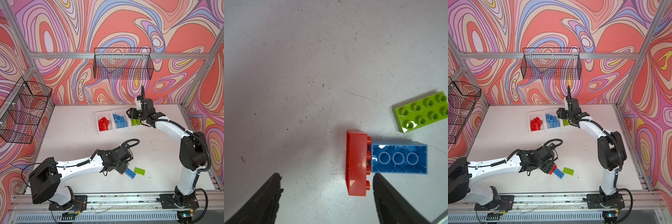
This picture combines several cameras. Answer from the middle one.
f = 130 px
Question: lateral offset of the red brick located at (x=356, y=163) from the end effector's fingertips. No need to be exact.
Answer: right 3 cm

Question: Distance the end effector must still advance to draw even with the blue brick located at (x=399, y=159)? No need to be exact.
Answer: ~5 cm

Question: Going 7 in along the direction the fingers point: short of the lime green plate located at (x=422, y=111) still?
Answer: no

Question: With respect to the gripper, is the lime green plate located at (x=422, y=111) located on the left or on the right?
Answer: right

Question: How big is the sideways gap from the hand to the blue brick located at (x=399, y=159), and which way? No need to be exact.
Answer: right 9 cm

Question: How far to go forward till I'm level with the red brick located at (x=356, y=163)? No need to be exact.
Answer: ~4 cm

